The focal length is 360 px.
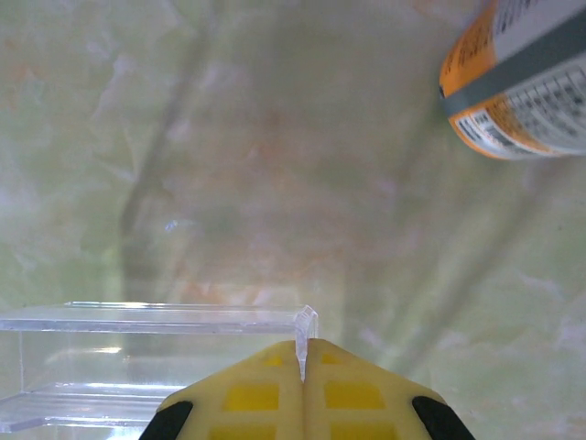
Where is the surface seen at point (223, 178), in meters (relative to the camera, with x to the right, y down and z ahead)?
(-0.030, -0.018, 0.149)

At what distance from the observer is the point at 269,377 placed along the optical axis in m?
0.072

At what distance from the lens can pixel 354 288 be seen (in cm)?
14.9

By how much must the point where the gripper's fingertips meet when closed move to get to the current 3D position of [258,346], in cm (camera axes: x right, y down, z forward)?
(-1.8, 1.8, 6.1)

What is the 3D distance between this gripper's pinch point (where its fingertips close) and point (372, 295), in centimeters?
6.4

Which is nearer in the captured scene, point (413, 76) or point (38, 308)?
point (413, 76)

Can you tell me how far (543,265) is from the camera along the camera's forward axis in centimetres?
14.0

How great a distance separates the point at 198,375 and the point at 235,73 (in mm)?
131

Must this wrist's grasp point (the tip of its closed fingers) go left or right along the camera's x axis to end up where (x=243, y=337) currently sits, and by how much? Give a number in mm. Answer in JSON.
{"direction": "left", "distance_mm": 24}

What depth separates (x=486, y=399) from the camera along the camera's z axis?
0.149 metres

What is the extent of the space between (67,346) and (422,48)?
0.662 feet

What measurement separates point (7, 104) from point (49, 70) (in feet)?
0.084

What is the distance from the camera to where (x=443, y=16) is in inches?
5.20

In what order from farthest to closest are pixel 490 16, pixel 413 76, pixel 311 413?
1. pixel 413 76
2. pixel 490 16
3. pixel 311 413

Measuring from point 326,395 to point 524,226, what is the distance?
115 millimetres

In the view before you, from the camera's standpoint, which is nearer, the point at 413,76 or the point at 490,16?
the point at 490,16

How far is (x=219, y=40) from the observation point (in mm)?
142

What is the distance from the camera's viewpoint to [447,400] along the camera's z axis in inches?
5.95

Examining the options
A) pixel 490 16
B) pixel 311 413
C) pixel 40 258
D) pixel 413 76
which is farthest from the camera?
pixel 40 258

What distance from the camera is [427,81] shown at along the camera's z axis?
0.445 ft

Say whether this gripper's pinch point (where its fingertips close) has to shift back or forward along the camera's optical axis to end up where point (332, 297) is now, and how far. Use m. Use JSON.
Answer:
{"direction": "forward", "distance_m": 0.058}

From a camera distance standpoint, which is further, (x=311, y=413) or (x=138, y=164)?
(x=138, y=164)

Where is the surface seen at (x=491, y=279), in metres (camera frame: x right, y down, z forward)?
(0.079, 0.024, 0.143)

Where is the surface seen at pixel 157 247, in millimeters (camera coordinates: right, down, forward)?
(-61, 12, 156)

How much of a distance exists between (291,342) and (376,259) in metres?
0.067

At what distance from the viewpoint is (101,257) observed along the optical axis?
6.30 inches

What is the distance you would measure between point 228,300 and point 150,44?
11.2 cm
